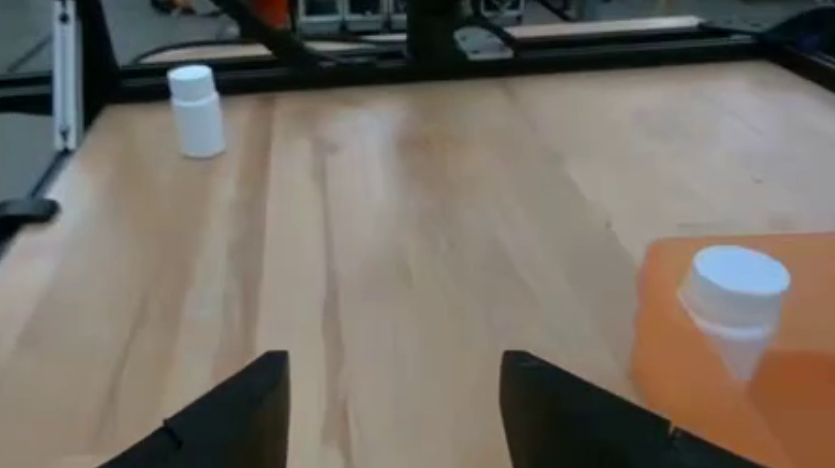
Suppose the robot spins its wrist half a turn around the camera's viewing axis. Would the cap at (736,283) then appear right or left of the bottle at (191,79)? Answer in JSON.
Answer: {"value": "left"}
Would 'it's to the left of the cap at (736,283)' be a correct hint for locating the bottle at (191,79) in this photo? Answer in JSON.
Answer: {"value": "yes"}
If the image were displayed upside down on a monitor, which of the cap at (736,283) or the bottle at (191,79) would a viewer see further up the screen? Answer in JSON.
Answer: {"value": "the cap"}
